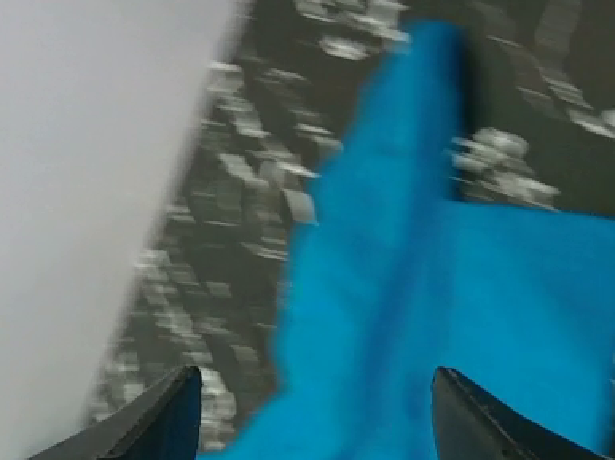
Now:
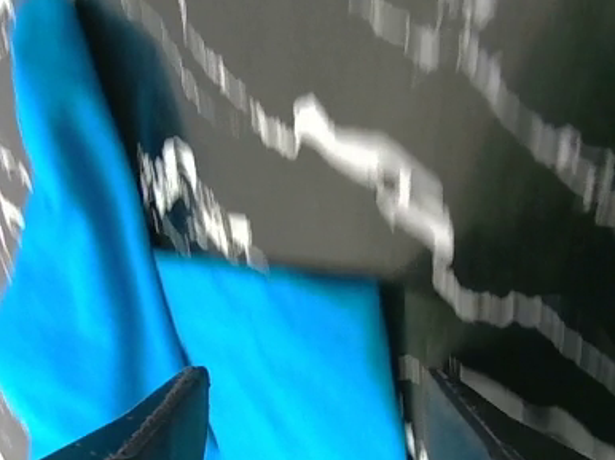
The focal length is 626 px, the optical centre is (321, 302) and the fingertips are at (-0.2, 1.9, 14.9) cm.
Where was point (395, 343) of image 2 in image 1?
out of view
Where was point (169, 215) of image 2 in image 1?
[480, 177]
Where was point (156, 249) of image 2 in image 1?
[458, 195]
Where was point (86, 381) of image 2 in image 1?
[372, 270]
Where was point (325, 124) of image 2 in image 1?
out of view
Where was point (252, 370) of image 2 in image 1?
[506, 282]
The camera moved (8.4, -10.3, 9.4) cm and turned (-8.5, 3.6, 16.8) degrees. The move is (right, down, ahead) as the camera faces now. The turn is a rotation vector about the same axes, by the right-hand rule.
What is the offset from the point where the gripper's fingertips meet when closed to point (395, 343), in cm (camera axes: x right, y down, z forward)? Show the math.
In image 1: out of view, so can't triangulate
Depth ≈ 15.6 cm
Right of the camera = (x - centre x) * depth / focal length = (395 - 321) * 15.6 / 626 = 1.8 cm
Down from the camera = (y - centre y) * depth / focal length = (343 - 302) * 15.6 / 626 = 1.0 cm
Offset = (right, down, depth) - fingertips = (1.8, 1.0, 15.6) - (-0.2, 1.9, 14.9) = (2.0, -0.9, 0.7) cm
Between the fingers? maybe
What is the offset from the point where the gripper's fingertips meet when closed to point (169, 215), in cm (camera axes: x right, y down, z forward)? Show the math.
In image 1: (480, 177)
Lens distortion: small
Without the rotation = (480, 177) rotated by (8.5, -3.6, -16.8) degrees = (388, 43)
Parallax in x = 388 - 169 = 219 px
Pixels from centre = 388 - 321 = 67 px
Depth = (focal length * move right - pixels from centre * move ahead) / parallax = (626 * 8.4 - 67 * 9.4) / 219 = (5258.4 - 629.8) / 219 = 4628.6 / 219 = 21.1 cm
Right of the camera = (x - centre x) * depth / focal length = (169 - 321) * 21.1 / 626 = -5.1 cm
Down from the camera = (y - centre y) * depth / focal length = (215 - 302) * 21.1 / 626 = -2.9 cm
Offset = (right, down, depth) - fingertips = (-5.1, -2.9, 21.1) - (-0.2, 1.9, 14.9) = (-4.9, -4.8, 6.2) cm
Between the fingers? no
